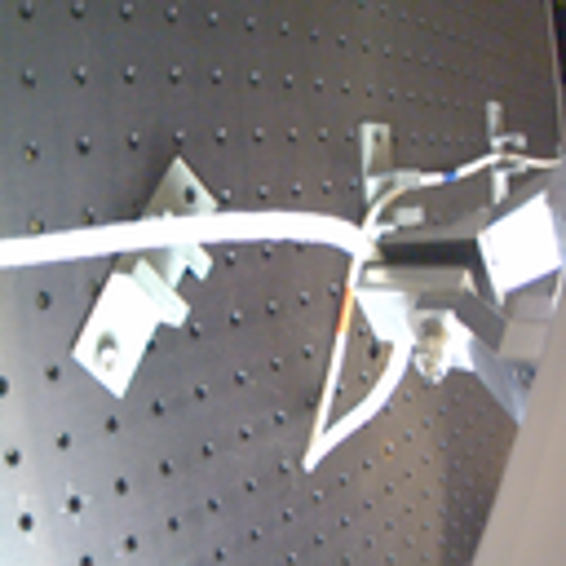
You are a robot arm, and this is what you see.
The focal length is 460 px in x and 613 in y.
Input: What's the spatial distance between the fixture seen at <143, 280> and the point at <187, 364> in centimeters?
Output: approx. 5.4 centimeters
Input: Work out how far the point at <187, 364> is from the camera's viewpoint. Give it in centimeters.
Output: approx. 23.1 centimeters
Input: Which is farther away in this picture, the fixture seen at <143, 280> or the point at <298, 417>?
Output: the point at <298, 417>
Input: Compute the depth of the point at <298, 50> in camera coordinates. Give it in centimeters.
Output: approx. 27.1 centimeters
